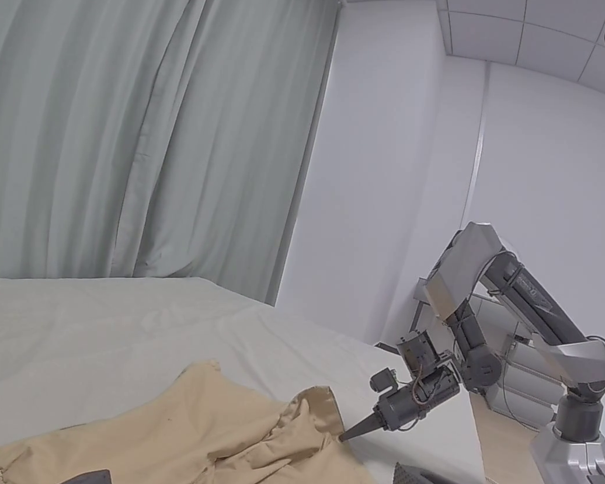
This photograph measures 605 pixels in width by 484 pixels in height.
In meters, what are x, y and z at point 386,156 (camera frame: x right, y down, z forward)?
(0.622, -0.636, 2.281)

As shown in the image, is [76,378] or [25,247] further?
[25,247]

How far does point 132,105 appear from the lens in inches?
45.57

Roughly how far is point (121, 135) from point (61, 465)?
1.30 meters

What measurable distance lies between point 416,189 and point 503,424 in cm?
190.6

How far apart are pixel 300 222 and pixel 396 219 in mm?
715

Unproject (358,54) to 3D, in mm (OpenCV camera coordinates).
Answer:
(485, -1535, 2400)

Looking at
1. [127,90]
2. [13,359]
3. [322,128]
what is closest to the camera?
[13,359]

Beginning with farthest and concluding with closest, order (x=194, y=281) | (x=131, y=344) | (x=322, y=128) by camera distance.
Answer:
(x=322, y=128) > (x=194, y=281) > (x=131, y=344)

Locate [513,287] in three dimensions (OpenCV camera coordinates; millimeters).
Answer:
(296, 47, 387)

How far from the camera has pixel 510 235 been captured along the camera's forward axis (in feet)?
7.89

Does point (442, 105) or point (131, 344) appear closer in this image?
point (131, 344)

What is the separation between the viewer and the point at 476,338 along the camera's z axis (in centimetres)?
40.9

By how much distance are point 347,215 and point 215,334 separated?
1.69 metres

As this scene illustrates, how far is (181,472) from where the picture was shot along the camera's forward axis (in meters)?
0.23

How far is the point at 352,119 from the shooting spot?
237.0cm

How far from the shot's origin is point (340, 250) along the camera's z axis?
7.608 ft

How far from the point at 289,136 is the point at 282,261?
0.91 metres

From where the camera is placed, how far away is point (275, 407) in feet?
1.57

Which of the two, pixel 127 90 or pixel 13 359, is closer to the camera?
pixel 13 359

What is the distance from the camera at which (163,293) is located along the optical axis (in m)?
1.12

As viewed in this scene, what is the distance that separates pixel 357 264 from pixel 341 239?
22.0 cm

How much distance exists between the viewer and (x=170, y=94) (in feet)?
4.09
